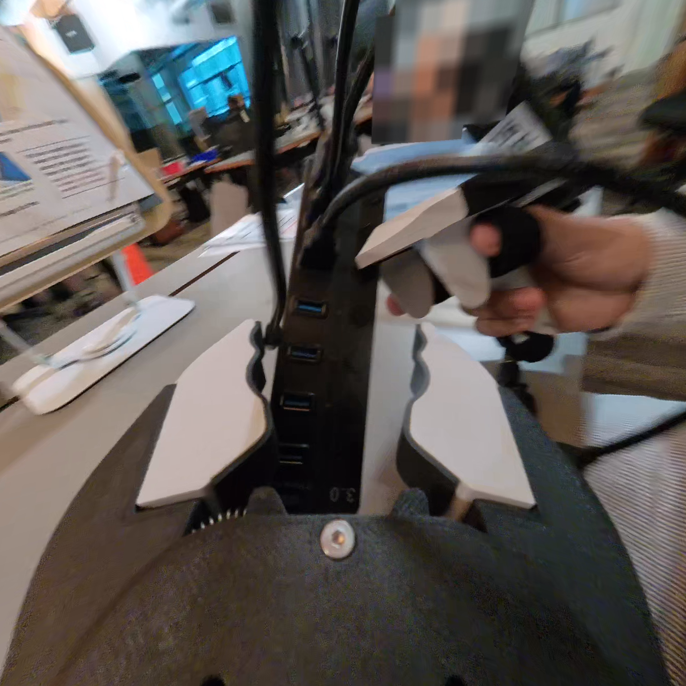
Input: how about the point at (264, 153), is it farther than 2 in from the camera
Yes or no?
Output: yes
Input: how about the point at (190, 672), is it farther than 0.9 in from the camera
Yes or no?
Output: yes
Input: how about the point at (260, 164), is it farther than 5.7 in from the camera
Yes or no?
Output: no
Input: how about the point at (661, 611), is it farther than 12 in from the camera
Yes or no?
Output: no
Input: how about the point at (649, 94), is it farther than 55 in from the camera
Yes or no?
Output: yes
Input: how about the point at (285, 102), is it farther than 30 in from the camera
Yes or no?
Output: yes
